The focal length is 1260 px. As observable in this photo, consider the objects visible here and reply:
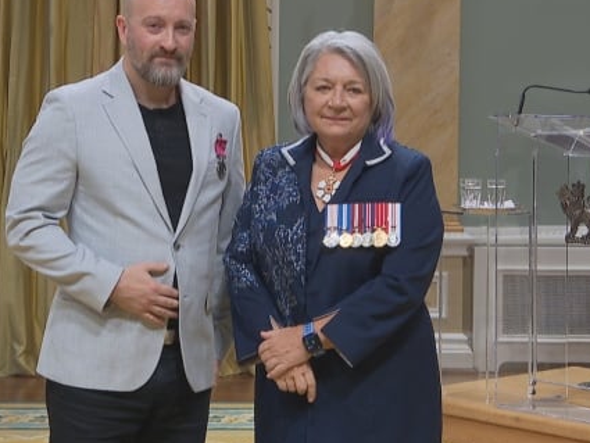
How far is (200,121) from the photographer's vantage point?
2.63 meters

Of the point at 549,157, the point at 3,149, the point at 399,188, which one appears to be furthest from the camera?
the point at 3,149

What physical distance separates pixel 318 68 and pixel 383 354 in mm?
559

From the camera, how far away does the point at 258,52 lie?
6689mm

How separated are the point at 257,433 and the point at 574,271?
2.54 metres

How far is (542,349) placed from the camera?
4822 mm

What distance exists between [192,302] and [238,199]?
286 millimetres

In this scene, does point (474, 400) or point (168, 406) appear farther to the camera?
point (474, 400)

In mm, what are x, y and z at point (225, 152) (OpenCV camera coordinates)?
(-147, -147, 2669)

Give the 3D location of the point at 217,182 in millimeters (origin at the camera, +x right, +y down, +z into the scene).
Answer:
(-162, -81, 2636)

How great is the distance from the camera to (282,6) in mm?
6828

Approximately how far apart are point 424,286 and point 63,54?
456cm

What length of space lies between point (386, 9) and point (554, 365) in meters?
2.61

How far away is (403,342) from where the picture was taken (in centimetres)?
239

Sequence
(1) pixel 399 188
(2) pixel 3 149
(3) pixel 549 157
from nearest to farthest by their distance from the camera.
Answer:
(1) pixel 399 188 < (3) pixel 549 157 < (2) pixel 3 149

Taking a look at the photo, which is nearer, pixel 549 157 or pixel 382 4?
pixel 549 157

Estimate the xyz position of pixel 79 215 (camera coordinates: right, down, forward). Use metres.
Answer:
(-0.44, -0.01, 2.57)

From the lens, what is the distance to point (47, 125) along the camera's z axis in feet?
8.29

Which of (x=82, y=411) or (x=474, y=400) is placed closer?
(x=82, y=411)

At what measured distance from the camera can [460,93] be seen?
22.5 ft

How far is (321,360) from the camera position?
2.38 meters

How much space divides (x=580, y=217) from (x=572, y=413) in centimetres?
73

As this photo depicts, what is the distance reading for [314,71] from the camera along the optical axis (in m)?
2.44
